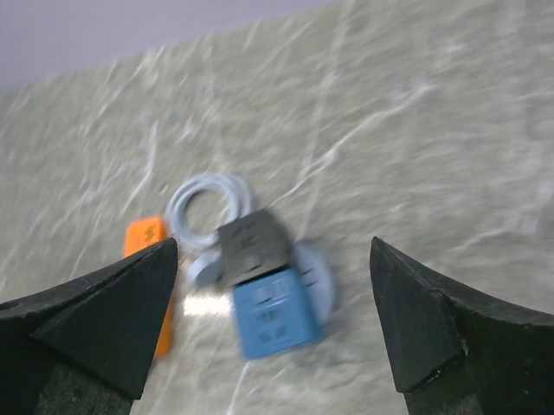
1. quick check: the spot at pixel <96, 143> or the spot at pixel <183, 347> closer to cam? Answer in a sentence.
The spot at pixel <183, 347> is closer to the camera.
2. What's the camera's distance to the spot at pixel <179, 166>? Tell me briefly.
480 millimeters, roughly.
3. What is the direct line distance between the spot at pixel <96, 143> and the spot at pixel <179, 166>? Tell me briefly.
Just about 182 millimeters.
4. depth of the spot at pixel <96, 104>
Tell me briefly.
593 millimeters or so.
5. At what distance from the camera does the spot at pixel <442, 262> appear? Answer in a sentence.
It's about 332 millimeters away.
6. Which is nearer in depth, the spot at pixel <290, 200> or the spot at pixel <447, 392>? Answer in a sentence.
The spot at pixel <447, 392> is closer.
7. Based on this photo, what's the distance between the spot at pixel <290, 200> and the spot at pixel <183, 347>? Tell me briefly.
Somewhere around 205 millimeters.
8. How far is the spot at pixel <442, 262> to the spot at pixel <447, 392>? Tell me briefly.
Best guess: 280 millimeters.
